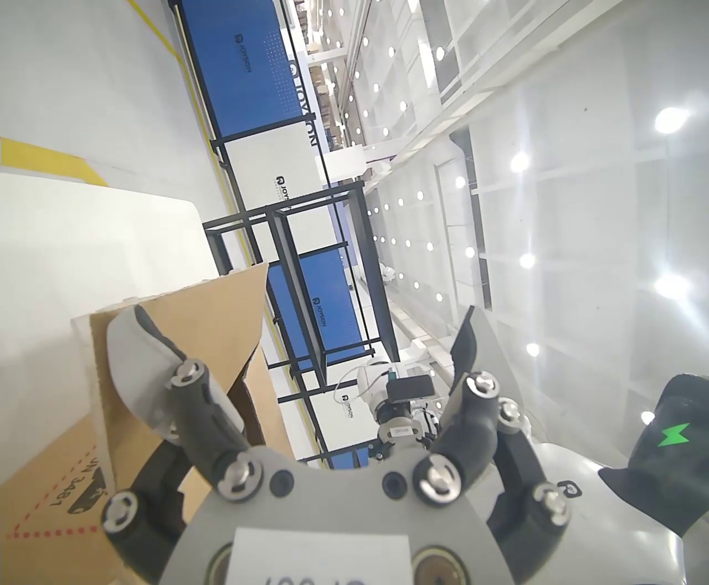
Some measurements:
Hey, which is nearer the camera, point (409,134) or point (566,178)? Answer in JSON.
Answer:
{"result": "point (566,178)"}
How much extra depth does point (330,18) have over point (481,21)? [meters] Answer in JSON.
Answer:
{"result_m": 0.91}
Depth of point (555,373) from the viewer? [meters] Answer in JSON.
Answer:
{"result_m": 5.01}
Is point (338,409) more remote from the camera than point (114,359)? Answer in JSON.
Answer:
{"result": true}
